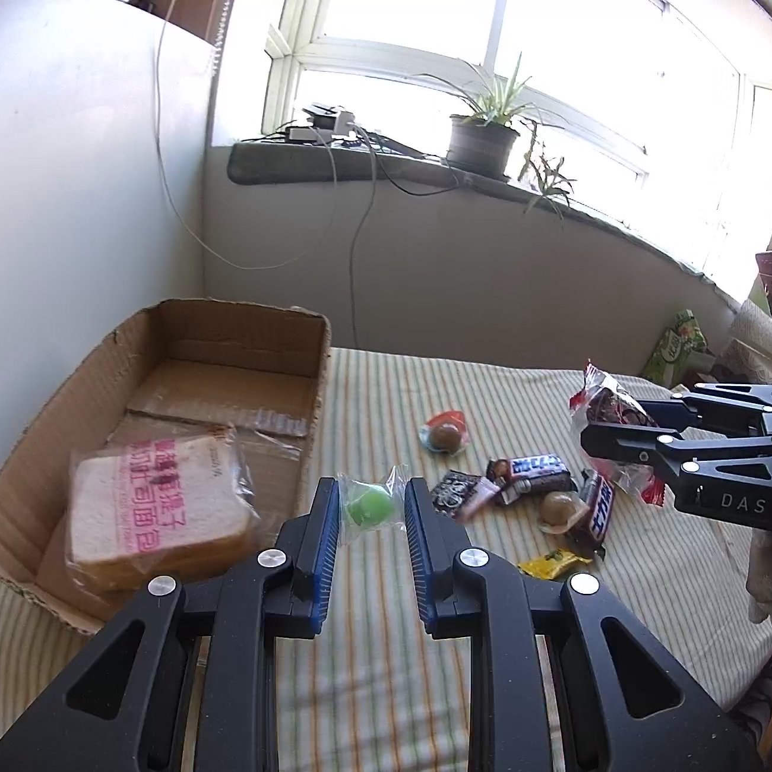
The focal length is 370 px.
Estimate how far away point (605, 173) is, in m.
1.173
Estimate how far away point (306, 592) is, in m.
0.070
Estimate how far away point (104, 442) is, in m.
0.219
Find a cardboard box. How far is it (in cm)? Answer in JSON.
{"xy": [179, 368], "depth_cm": 29.8}
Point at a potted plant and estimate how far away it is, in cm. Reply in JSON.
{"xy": [483, 138], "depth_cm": 53.2}
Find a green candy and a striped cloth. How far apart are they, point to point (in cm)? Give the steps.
Green candy: at (371, 508), depth ≈ 11.6 cm
Striped cloth: at (371, 695), depth ≈ 13.4 cm
Gap across the image ≈ 11.0 cm
Depth gap = 13.4 − 11.6 = 1.8 cm
Straight-line distance = √(gap across the image² + depth gap²) = √(11.0² + 1.8²) = 11.1 cm
